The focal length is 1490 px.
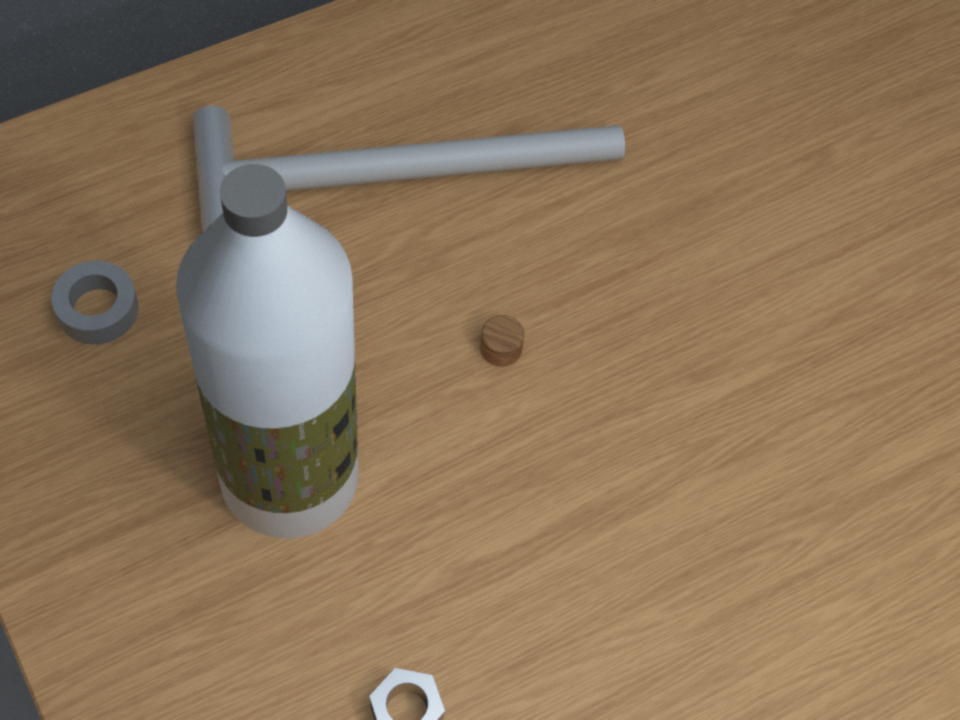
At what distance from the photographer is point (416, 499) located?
952 mm

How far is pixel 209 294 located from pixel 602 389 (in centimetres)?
35.3

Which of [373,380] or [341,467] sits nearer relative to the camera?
[341,467]

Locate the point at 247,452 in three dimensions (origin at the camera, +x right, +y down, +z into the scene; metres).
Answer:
(-0.129, 0.051, 0.830)

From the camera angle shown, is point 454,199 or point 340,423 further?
point 454,199

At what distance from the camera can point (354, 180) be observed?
105.1 centimetres

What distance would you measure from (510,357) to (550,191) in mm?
148

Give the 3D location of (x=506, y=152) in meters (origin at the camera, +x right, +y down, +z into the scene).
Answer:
(0.019, -0.147, 1.060)

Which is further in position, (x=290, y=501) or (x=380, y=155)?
(x=380, y=155)

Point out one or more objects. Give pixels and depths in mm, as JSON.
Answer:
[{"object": "bottle", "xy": [273, 357], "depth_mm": 732}]

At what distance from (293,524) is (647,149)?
393 mm

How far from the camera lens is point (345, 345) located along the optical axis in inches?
30.53

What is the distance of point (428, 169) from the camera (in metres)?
1.055

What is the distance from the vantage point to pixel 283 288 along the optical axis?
2.340 ft

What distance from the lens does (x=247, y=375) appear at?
2.454 feet

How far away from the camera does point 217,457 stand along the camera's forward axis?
2.870 ft

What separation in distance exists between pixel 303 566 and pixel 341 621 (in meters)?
0.043

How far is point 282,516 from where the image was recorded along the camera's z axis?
2.964 ft
